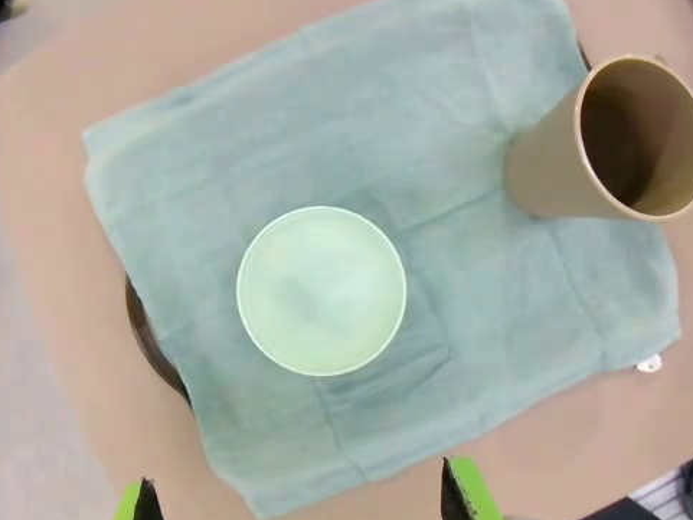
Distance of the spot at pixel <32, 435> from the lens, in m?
1.33 meters.
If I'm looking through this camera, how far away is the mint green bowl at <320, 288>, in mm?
392 millimeters.
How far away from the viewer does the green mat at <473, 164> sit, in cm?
39 centimeters.
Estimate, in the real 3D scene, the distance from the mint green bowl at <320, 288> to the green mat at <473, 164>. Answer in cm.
15 centimeters.
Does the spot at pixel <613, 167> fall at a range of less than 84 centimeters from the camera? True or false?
True.
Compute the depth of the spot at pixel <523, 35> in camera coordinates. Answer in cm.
38 centimeters.
